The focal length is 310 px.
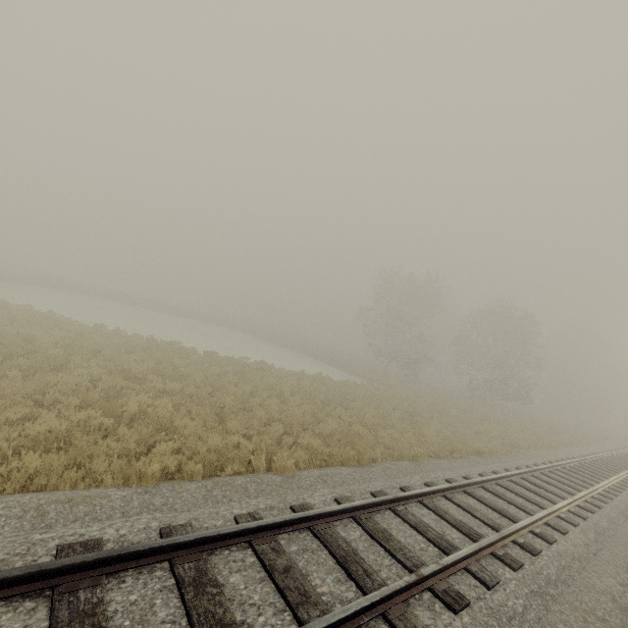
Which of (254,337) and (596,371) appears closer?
(254,337)

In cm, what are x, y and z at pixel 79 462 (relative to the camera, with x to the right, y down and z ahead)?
(-440, 280, 591)

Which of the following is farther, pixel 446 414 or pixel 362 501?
pixel 446 414

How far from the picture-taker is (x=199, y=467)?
6.04 m

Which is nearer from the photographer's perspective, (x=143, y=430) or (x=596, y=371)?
(x=143, y=430)

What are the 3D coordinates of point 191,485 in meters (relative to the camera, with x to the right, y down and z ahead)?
(-2.18, 3.06, 5.61)

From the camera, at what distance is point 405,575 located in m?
4.66

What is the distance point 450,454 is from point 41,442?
13.3m

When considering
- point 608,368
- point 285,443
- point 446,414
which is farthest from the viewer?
point 608,368

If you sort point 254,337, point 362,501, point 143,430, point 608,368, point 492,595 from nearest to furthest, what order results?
1. point 492,595
2. point 362,501
3. point 143,430
4. point 254,337
5. point 608,368

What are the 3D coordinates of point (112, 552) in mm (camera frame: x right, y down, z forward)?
(-2180, 2583, 3395)

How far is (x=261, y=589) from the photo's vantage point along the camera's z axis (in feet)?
12.3

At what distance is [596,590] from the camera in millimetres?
5906

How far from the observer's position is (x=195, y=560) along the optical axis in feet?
12.5

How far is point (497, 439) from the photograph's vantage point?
18.2 m

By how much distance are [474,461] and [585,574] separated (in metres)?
5.69

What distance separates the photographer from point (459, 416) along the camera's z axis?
67.7 ft

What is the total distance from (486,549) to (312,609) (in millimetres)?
3982

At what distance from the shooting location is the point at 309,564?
433 cm

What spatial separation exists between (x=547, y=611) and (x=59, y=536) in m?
7.09

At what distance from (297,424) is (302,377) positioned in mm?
9711
